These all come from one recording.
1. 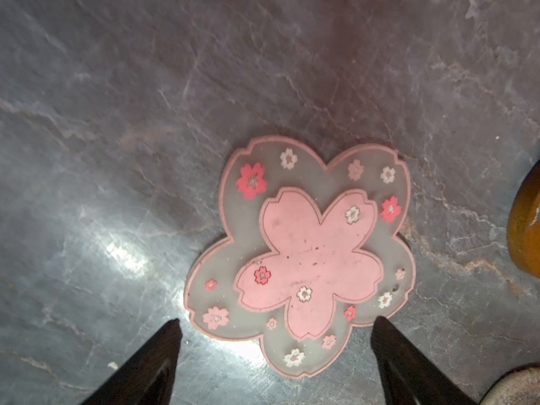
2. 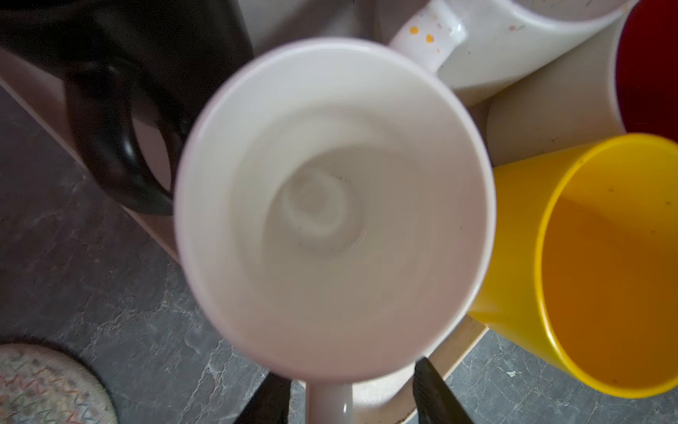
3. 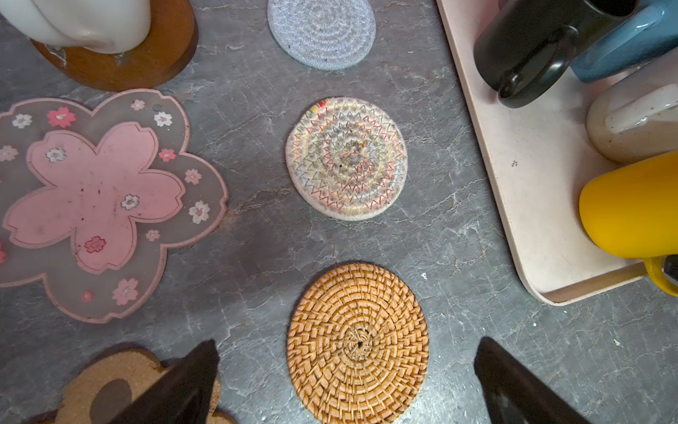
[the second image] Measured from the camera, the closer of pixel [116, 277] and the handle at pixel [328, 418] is the handle at pixel [328, 418].
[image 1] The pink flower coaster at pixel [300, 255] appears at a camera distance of 14.3 centimetres.
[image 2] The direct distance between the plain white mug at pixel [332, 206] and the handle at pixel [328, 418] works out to 10.6 centimetres.
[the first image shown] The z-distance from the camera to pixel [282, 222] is 13.6 centimetres.
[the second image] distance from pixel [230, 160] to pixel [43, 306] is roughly 16.6 centimetres
